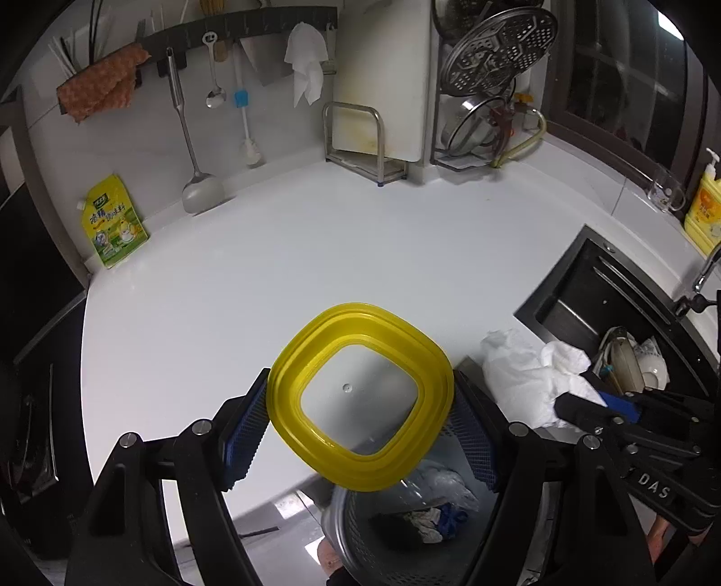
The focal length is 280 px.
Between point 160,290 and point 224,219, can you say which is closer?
point 160,290

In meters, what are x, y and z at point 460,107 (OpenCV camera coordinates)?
(0.192, -0.373, 0.410)

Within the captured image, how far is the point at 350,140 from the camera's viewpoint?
0.55 metres

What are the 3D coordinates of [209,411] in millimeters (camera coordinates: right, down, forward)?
(-161, 117, 245)

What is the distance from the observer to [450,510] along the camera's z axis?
1.210 feet

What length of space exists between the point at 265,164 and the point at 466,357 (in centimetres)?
60.0

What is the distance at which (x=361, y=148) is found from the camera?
538 millimetres

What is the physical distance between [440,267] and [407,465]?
32.9 centimetres

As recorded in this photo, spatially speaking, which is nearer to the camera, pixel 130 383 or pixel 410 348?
pixel 410 348

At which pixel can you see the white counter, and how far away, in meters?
[315,252], 0.407 meters

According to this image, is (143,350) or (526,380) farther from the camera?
(143,350)

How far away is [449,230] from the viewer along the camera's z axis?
444mm

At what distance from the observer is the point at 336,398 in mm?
261

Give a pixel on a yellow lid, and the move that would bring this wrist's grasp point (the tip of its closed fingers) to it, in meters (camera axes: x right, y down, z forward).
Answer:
(360, 397), offset (0.000, 0.060, 0.131)

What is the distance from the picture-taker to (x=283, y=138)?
0.56 metres

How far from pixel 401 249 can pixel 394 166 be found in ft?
0.89

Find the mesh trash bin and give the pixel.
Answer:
[405, 531]

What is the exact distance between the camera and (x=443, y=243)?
0.42m

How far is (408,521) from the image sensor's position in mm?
367

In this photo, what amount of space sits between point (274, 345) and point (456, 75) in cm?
54.6
